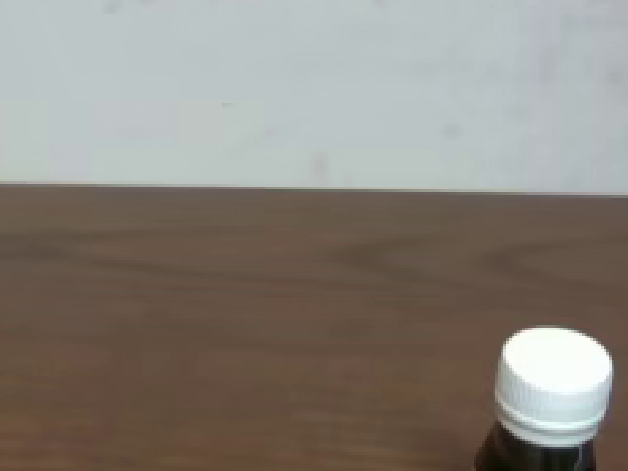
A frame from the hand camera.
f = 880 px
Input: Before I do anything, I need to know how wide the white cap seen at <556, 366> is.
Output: The white cap seen at <556, 366>: about 28 mm.
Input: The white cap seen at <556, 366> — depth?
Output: 230 mm or so.
